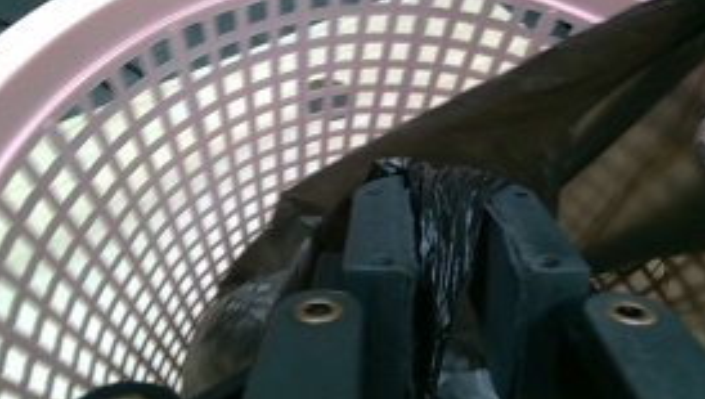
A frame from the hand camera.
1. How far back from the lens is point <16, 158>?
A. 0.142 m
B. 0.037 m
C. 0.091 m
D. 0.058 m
A
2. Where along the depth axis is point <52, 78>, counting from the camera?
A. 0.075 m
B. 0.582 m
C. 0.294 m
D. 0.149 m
D
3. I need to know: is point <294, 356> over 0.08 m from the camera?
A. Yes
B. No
B
